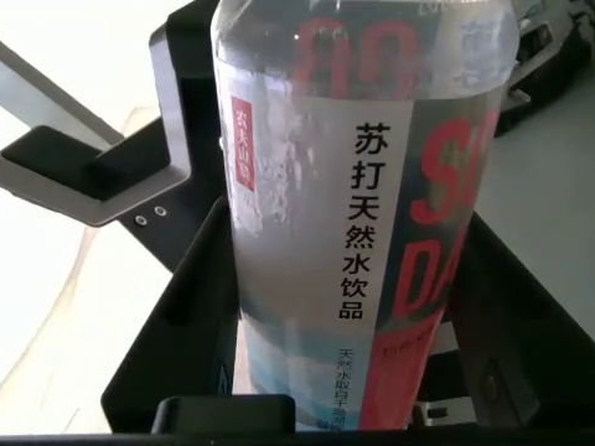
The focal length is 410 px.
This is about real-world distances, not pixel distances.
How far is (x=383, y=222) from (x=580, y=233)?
1.710 metres

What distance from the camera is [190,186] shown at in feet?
0.818

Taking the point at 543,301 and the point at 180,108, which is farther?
the point at 180,108

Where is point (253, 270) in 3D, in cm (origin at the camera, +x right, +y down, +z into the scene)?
(-1.0, 1.0, 8.9)

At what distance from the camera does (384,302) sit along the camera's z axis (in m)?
0.083

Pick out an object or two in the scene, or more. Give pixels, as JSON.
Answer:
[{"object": "clear soda bottle", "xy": [358, 248]}]

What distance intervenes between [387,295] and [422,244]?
13 millimetres

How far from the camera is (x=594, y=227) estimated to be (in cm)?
143.5

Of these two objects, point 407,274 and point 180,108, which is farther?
point 180,108

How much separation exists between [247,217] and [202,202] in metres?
0.184

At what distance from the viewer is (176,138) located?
222 mm

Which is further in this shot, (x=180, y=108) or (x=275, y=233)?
(x=180, y=108)

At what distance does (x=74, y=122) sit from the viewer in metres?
1.235

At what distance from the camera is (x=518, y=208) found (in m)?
1.456

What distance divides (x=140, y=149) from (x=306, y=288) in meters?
0.212

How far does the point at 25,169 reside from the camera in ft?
0.846

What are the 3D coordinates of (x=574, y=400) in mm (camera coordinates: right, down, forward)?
(42, 27, 62)

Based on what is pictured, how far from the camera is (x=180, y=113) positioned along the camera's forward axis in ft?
0.681
